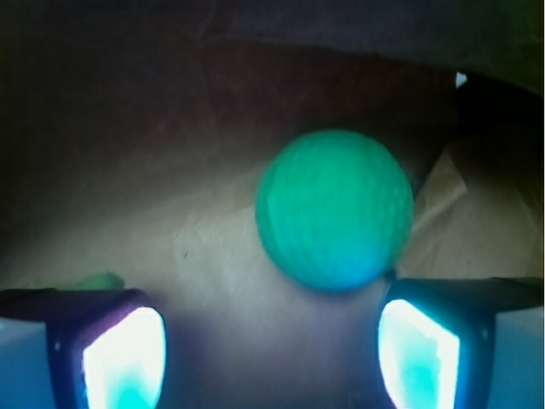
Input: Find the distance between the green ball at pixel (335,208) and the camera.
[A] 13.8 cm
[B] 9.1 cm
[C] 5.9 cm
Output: C
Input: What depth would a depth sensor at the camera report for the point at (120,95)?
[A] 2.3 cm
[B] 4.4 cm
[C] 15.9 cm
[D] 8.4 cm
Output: D
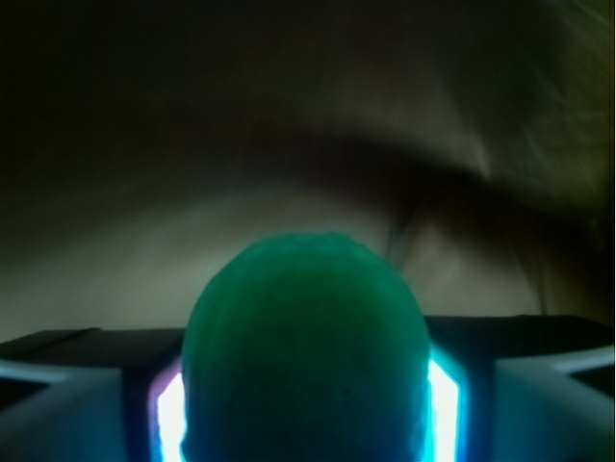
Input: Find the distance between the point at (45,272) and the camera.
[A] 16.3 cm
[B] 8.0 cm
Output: B
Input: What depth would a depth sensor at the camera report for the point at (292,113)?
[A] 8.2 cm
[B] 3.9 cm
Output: A
